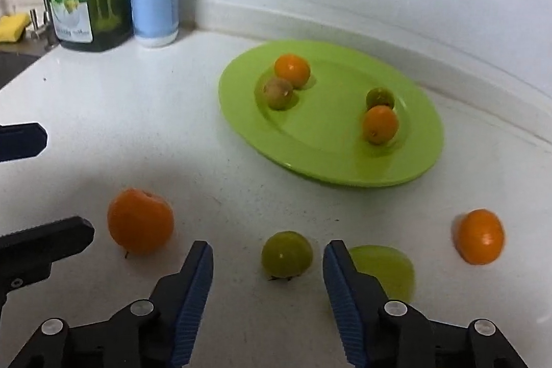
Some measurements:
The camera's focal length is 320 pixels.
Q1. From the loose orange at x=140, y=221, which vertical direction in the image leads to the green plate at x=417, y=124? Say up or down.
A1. up

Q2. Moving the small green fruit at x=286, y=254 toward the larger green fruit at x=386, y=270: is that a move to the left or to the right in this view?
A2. right

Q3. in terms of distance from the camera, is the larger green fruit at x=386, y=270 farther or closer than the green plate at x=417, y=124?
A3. closer

